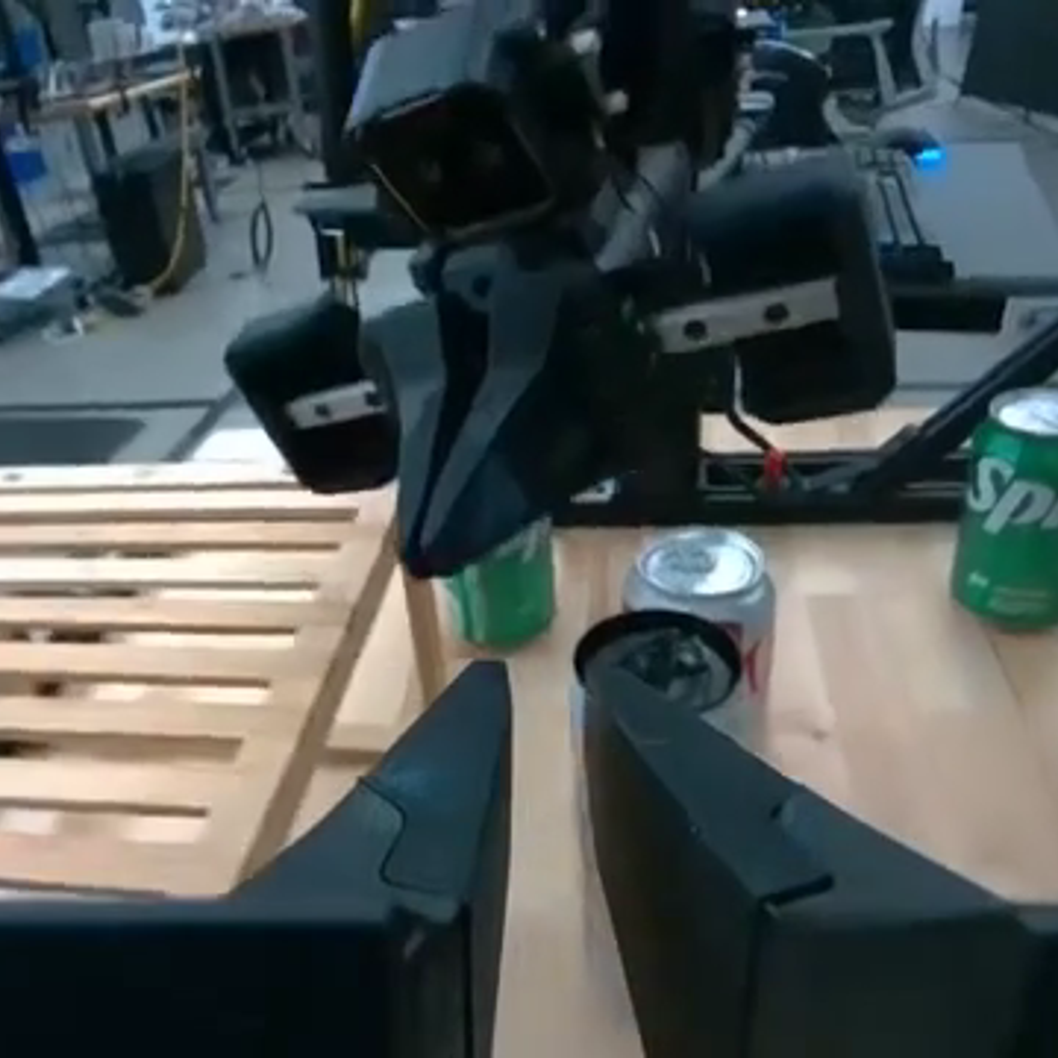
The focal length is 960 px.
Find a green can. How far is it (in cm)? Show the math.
Position in the image: (1044, 442)
Opposite edges: (1014, 626), (1050, 388)
Apparent size = sqrt((1050 - 1014)**2 + (626 - 388)**2) = 241 px
True size ~ 13.0 cm
Distance = focal length * true size / apparent size = 960 * 13.0 / 241 = 51.8 cm
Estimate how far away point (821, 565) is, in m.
0.606
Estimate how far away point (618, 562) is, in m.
0.635
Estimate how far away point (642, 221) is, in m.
0.282
